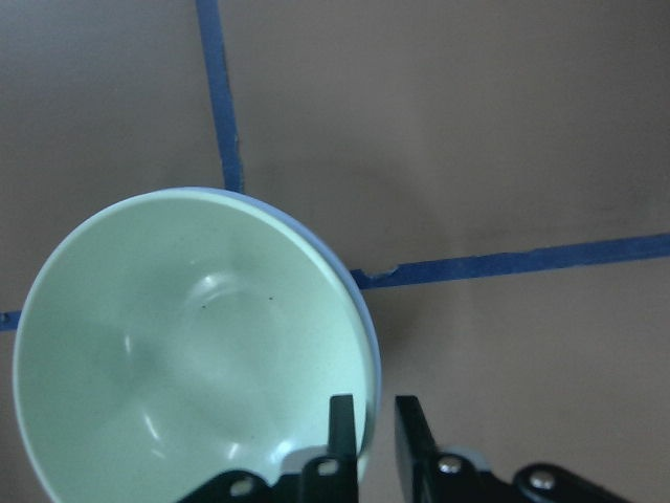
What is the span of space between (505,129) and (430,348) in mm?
101

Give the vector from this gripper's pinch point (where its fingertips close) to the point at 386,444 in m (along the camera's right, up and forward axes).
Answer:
(0.012, -0.034, 0.073)

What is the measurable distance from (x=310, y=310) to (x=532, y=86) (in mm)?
130

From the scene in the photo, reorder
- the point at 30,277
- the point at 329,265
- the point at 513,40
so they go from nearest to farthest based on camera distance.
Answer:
1. the point at 329,265
2. the point at 513,40
3. the point at 30,277

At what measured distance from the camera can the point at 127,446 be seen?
0.654 feet

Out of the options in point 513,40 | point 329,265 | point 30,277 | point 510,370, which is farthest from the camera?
point 30,277

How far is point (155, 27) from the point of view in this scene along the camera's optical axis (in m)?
0.220

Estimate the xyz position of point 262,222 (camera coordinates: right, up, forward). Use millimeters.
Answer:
(-28, 12, 184)

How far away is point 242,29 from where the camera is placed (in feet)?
0.702

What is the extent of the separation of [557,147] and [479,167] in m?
0.032

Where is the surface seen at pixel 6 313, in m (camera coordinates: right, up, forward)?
(-0.174, -0.032, 0.255)

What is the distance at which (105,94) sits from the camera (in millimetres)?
229

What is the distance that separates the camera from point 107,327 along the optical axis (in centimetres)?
19.6

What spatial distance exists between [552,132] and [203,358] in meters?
0.181

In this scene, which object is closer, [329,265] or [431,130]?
[329,265]

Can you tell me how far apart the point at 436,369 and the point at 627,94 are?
0.140m

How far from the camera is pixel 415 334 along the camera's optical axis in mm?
223

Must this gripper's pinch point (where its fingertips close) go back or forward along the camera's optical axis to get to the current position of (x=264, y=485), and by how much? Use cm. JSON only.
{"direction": "back", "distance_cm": 5.0}

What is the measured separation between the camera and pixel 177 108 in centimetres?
22.4

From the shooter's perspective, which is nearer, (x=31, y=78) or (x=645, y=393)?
(x=645, y=393)

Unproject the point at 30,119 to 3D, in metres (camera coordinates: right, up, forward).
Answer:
(-0.149, 0.065, 0.237)

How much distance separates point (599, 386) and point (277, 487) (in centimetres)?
16.4

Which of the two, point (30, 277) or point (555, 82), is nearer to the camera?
point (555, 82)

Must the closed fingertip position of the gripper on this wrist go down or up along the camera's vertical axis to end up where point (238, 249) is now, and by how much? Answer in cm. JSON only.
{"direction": "up", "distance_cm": 5.9}

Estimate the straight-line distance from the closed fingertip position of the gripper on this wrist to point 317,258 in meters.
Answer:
0.059

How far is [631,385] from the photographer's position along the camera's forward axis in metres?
0.212

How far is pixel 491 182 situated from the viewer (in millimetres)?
208
